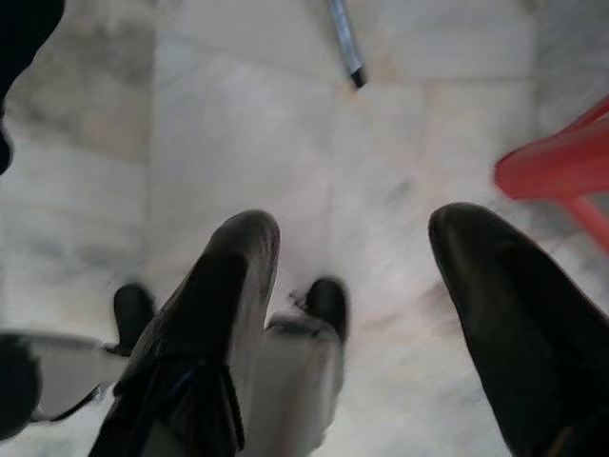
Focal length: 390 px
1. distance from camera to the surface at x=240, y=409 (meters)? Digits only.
0.07
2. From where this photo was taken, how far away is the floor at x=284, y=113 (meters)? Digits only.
0.65
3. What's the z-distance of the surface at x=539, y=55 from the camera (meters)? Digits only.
0.61
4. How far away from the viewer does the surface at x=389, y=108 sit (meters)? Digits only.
0.63
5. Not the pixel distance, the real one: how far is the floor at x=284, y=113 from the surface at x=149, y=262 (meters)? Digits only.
0.35
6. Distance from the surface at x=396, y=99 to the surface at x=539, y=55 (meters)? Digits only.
0.23
